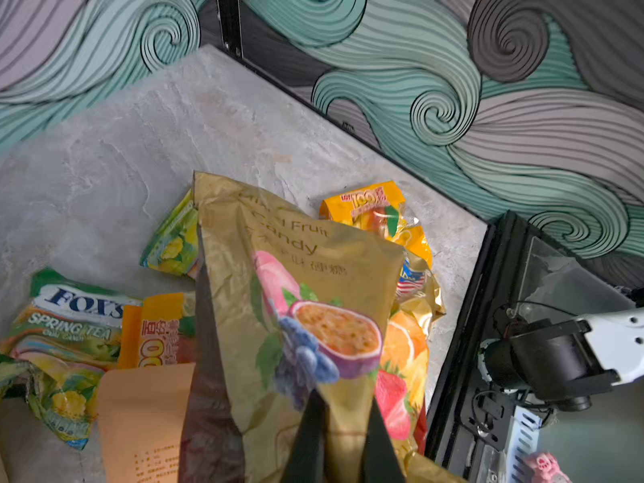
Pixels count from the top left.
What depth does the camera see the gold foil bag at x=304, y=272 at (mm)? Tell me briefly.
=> Around 121 mm.
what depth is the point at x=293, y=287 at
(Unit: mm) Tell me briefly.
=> It's roughly 109 mm from the lens.
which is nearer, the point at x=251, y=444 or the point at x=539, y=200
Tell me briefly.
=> The point at x=251, y=444 is nearer.
